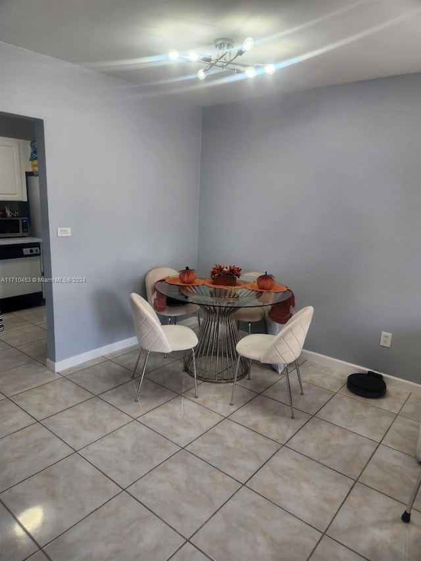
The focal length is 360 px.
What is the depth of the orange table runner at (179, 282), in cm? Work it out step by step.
Endpoints: (164, 279), (205, 283)
Physical size ≈ 34.3 cm
Size in pixels = √((205 - 164)² + (283 - 279)²) = 41 px
Distance from the camera = focal length · physical size / size in pixels = 360 · 34.3 / 41 = 301.2 cm
